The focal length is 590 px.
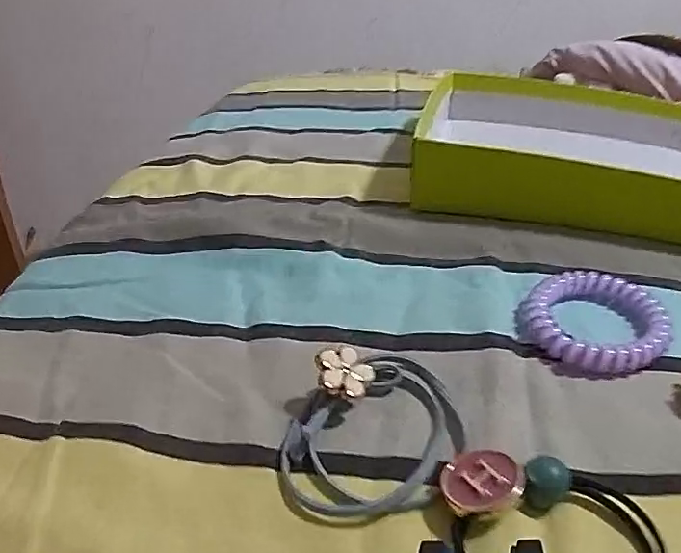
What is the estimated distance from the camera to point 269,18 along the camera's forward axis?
120.9cm

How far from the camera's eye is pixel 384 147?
0.35 meters

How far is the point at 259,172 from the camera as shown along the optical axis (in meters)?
0.32

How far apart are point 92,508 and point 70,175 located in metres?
1.25

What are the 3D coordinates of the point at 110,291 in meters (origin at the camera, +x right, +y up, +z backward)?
(-0.096, -0.002, -0.234)

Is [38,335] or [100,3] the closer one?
[38,335]

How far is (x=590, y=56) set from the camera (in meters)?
0.72

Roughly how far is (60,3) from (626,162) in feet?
3.79

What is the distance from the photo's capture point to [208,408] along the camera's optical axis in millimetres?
174

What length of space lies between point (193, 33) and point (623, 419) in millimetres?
1232

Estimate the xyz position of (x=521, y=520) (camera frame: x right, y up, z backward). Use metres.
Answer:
(0.044, -0.060, -0.132)

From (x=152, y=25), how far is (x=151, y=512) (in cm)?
120.7

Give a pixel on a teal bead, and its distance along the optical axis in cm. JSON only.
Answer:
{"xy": [546, 483], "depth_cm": 13.3}

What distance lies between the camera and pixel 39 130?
3.767ft

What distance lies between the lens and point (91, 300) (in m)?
0.23

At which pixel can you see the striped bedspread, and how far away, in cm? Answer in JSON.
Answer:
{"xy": [128, 552], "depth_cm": 13.2}

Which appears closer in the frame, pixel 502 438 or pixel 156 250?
pixel 502 438

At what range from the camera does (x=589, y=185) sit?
24.1cm

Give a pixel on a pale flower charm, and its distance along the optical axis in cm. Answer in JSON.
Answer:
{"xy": [344, 373], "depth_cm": 16.7}

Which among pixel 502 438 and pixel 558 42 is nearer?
pixel 502 438

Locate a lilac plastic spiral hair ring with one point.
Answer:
[592,321]
